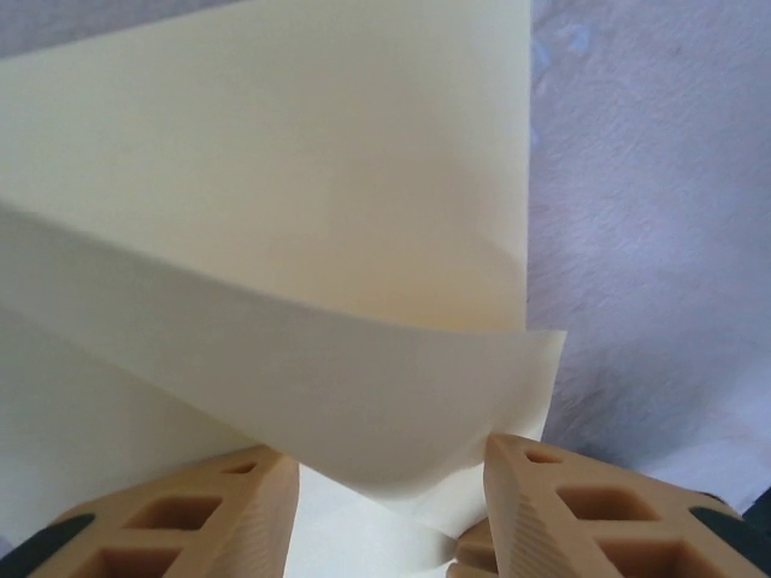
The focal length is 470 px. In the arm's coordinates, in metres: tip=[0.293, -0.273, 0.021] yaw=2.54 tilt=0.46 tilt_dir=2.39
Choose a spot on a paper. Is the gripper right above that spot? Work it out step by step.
Paper: pixel (263, 199)
Going straight down, the gripper lands at: (379, 448)
Error right in the image ≈ -0.016 m
Error up in the image ≈ 0.053 m
Image right, in the arm's axes = (cos(yaw), sin(yaw)) = (cos(2.54), sin(2.54)) = (-0.824, 0.566)
Image up, in the arm's axes = (-sin(yaw), cos(yaw)) = (-0.566, -0.824)
Move = error right · image right + error up · image up = -0.016 · (-0.824, 0.566) + 0.053 · (-0.566, -0.824) = (-0.017, -0.053) m
Target = tip + move = (0.293, -0.273) + (-0.017, -0.053) = (0.276, -0.326) m
Length of the move = √((-0.017)² + (-0.053)²) = 0.056 m
Lined up (within 0.02 m)? 0.056 ≥ 0.02, so no
